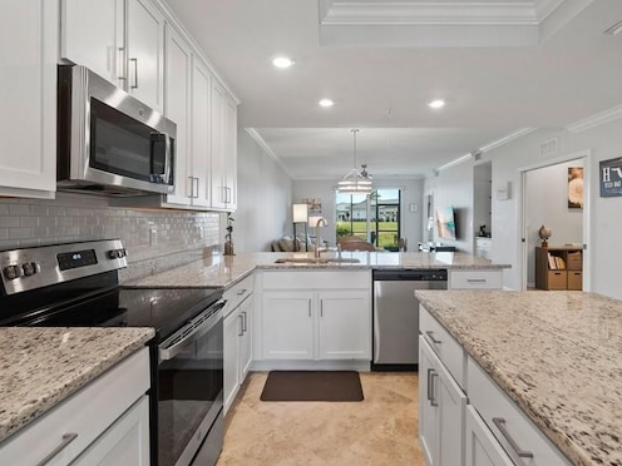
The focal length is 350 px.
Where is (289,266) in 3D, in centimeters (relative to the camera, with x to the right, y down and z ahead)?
(-17, 26, 289)

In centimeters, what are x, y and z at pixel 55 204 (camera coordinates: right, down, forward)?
(-110, -12, 158)

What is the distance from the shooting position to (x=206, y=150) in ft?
8.38

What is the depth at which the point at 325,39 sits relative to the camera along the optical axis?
220 cm

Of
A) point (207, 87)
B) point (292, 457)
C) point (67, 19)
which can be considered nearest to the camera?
point (67, 19)

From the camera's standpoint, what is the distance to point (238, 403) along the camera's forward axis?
2.50 m

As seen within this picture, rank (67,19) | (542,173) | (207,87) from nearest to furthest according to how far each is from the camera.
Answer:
(67,19), (207,87), (542,173)

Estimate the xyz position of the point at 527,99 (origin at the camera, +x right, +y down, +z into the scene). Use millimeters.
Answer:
(2012, -1241, 3162)

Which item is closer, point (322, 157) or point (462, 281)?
point (462, 281)

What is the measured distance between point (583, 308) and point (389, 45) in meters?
1.79

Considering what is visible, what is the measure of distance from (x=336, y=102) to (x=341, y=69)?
2.49 ft

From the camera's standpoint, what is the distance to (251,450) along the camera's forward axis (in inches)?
79.0

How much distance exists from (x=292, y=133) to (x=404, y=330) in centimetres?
365

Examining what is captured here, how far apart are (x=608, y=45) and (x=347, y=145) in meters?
4.51

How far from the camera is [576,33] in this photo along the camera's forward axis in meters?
1.96

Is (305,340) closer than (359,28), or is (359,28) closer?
(359,28)

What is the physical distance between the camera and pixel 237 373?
7.84 ft

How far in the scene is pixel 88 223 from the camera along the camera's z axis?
1.79 metres

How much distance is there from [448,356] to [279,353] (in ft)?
6.18

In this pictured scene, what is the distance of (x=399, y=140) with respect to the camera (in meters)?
6.08

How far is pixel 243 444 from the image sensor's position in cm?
206

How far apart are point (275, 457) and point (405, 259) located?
1843 millimetres
